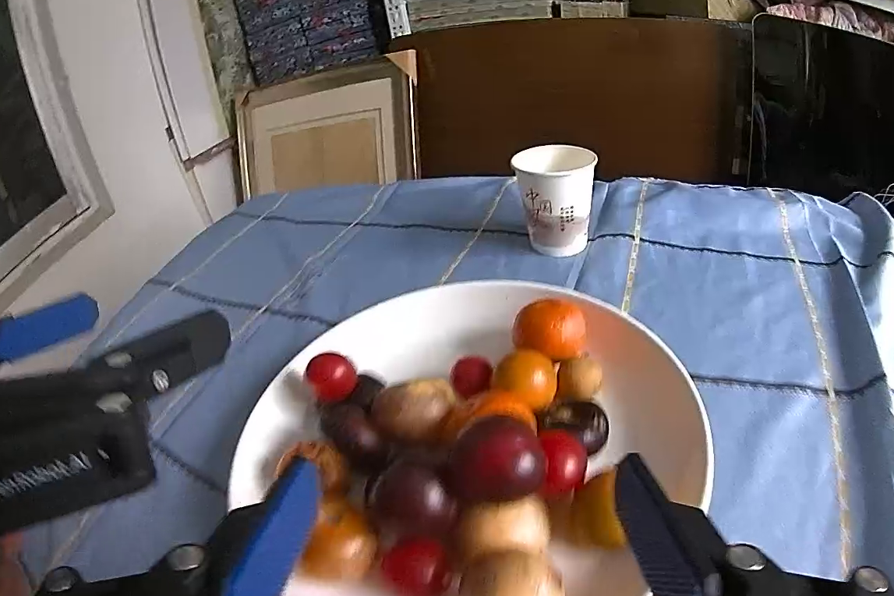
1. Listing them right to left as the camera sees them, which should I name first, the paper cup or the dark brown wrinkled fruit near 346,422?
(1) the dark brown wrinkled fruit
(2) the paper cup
2
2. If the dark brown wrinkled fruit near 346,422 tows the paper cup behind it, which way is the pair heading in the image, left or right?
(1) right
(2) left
2
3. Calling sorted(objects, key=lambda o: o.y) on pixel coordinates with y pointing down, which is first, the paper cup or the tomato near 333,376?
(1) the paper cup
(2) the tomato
1
